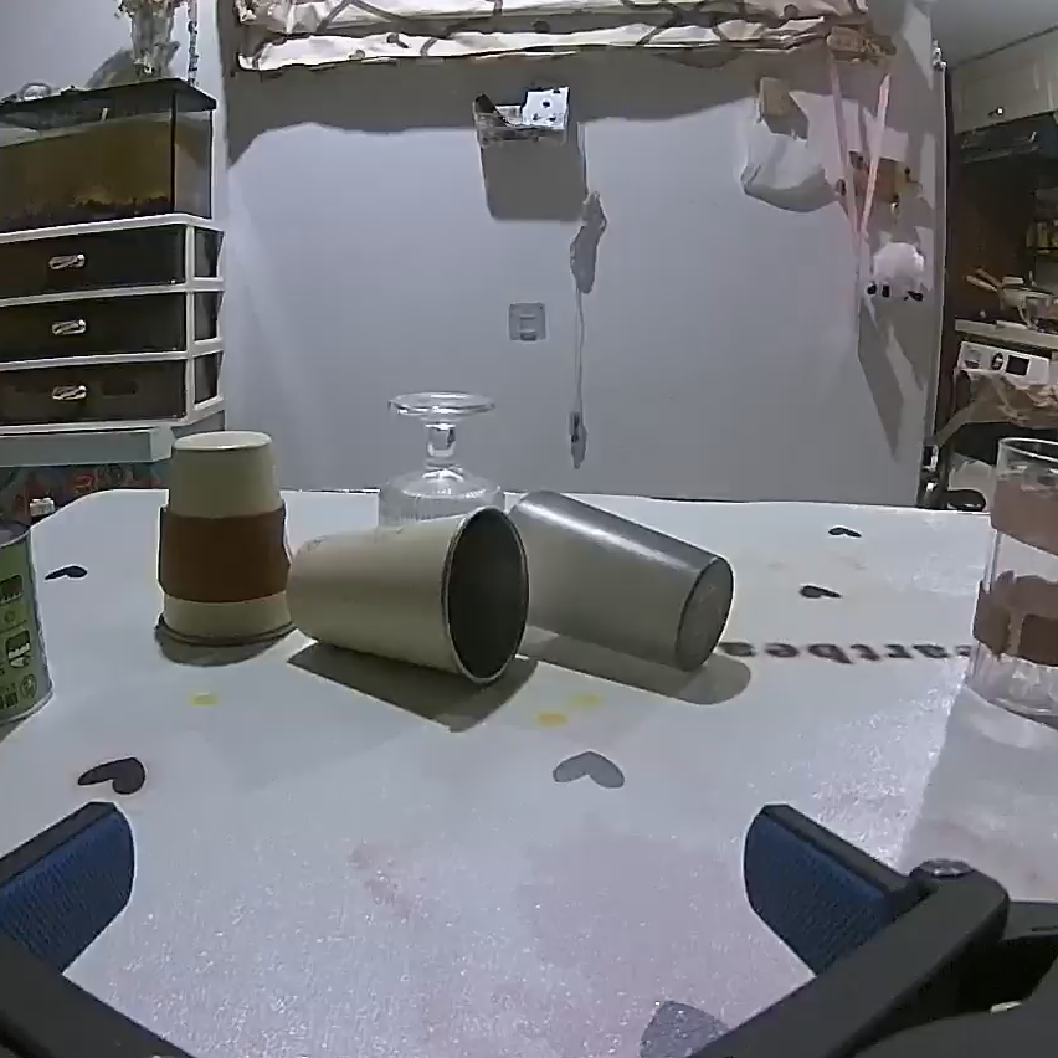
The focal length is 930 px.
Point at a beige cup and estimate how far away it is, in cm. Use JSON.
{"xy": [405, 591], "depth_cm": 41.6}
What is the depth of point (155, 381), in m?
1.169
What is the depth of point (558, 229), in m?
1.275
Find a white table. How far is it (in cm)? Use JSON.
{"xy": [442, 883], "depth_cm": 29.3}
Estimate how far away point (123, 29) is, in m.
1.197
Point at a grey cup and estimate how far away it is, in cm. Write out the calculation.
Pixel: (622, 591)
Endpoints: (526, 552), (726, 622)
Apparent size = √((726 - 526)² + (622 - 552)²) = 212 px
Actual size ≈ 10.8 cm
Distance from the camera = focal length × actual size / apparent size = 930 × 10.8 / 212 = 47.4 cm
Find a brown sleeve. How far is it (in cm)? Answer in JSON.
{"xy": [221, 535], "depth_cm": 47.2}
